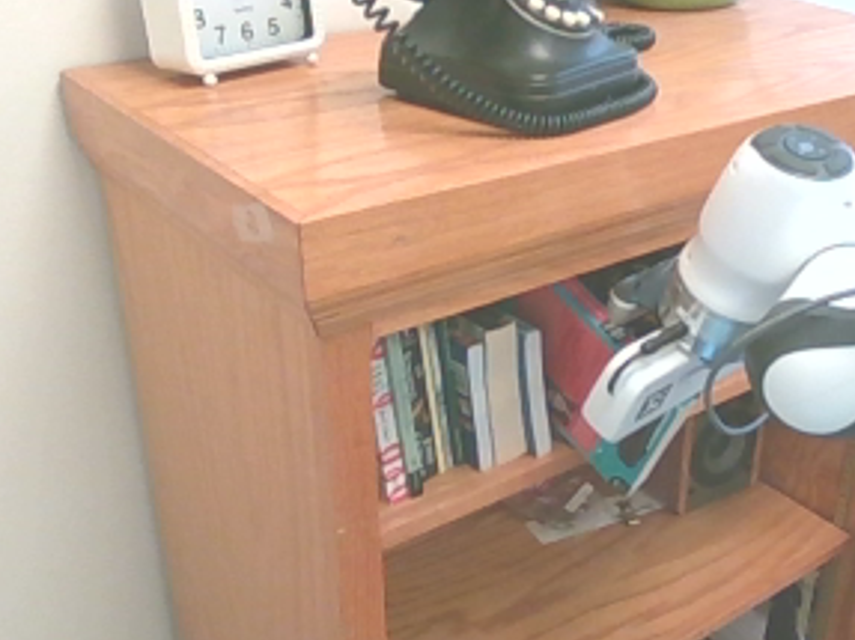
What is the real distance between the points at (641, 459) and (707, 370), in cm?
12.2
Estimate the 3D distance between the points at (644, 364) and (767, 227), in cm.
14.2
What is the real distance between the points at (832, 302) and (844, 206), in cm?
7.7
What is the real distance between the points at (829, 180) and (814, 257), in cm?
6.5
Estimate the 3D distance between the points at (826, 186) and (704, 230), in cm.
9.9
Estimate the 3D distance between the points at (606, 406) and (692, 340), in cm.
8.1
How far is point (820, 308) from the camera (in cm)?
75.1
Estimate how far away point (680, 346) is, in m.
0.90
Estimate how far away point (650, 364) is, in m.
0.88
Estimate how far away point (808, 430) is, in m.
0.77
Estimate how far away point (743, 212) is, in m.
0.81
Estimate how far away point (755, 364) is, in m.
0.78
